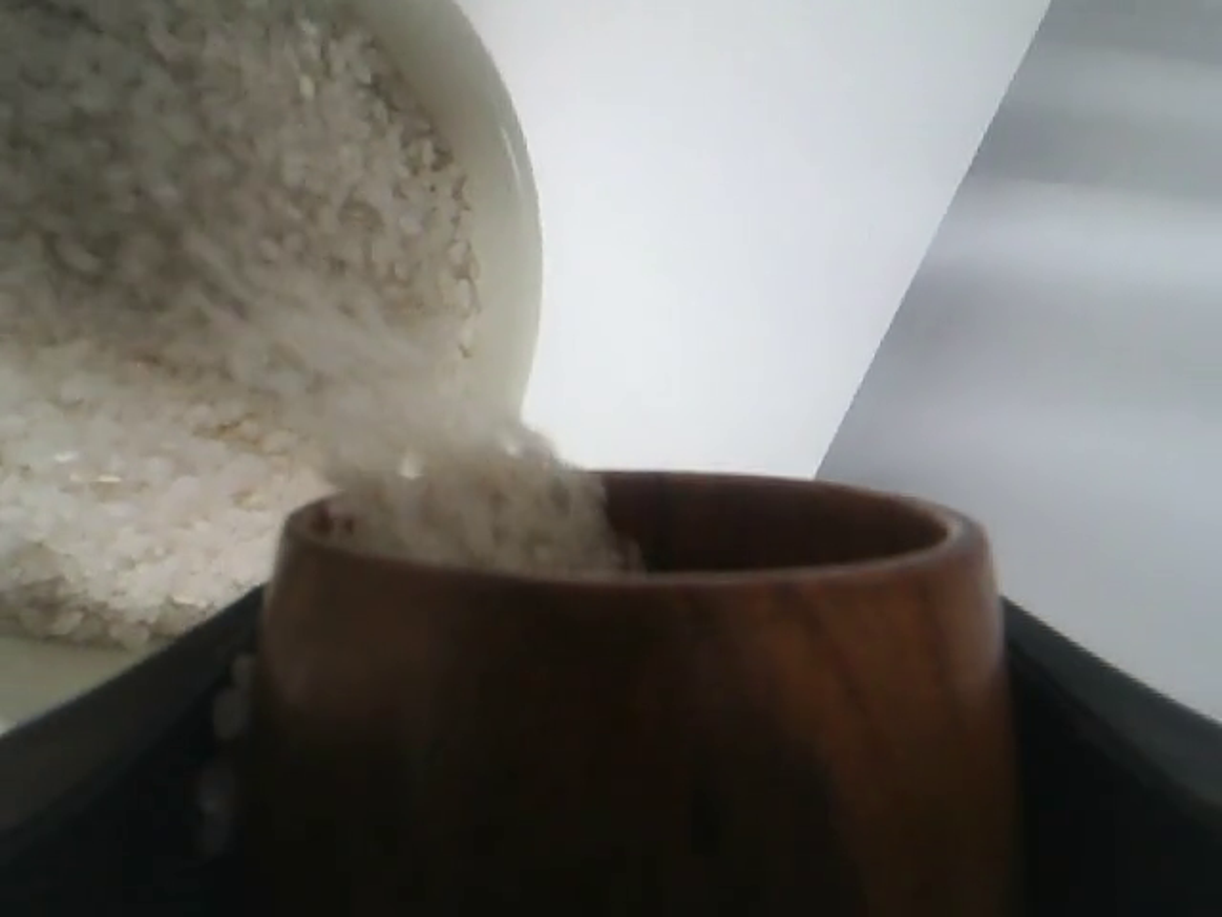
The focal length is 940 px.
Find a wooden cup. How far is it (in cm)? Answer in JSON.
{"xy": [631, 705], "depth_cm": 6.7}
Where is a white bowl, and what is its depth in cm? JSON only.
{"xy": [501, 211], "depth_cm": 17.9}
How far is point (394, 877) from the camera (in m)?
0.070
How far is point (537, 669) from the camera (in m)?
0.068
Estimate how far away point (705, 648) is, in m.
0.068
